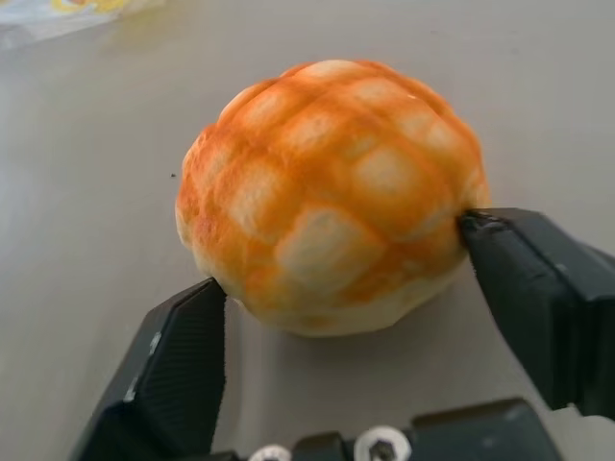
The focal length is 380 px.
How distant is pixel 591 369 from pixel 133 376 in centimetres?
7.7

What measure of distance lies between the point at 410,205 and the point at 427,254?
11 millimetres

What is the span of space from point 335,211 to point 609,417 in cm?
5.7

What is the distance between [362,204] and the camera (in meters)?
0.079

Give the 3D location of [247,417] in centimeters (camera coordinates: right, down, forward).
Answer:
(-1.5, 5.1, 10.3)

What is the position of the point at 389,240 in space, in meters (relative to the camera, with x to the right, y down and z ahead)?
(0.018, 0.002, 0.079)

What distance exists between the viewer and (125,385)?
0.065 meters

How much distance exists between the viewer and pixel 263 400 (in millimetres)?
104

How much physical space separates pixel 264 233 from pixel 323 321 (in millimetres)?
24

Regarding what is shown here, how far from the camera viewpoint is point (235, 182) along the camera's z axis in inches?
3.39

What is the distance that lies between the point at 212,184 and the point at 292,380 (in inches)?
2.27

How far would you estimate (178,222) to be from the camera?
10.1cm

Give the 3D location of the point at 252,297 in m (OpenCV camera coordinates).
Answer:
(-0.011, 0.015, 0.085)

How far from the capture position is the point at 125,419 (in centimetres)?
6.3

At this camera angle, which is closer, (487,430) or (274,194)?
(487,430)

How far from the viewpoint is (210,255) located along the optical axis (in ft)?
0.289

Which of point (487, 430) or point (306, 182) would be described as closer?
point (487, 430)

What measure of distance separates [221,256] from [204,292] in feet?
0.036

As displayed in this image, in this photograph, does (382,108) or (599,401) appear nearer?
(599,401)

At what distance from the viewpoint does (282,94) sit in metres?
0.087

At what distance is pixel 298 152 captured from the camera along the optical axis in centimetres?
8.2
